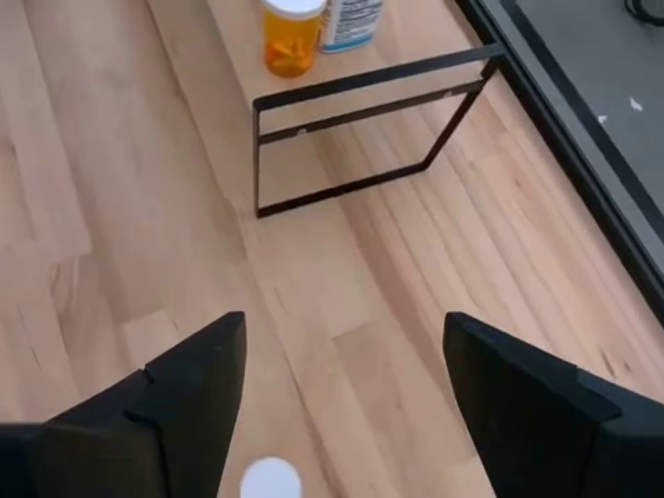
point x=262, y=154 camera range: 49.2 centimeters
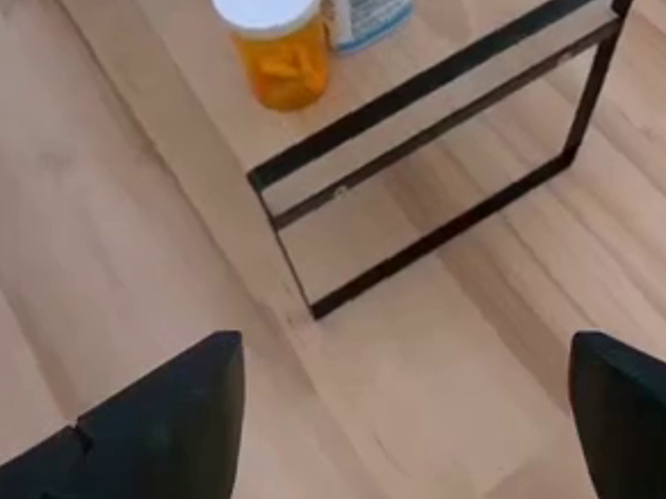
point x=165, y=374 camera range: 9.0 centimeters
